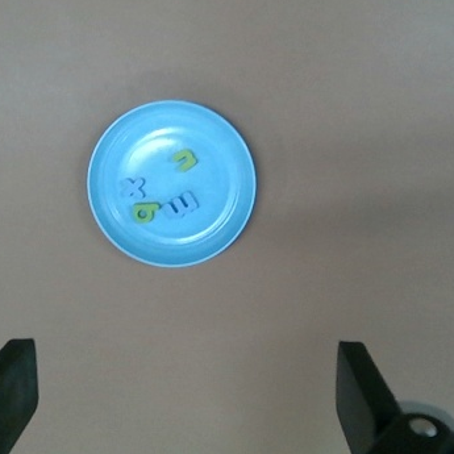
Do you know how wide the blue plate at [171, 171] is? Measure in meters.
For the blue plate at [171, 171], the width is 0.199 meters.
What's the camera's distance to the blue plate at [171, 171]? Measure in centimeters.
In camera coordinates, the blue plate at [171, 171] has a depth of 62.3 centimeters.
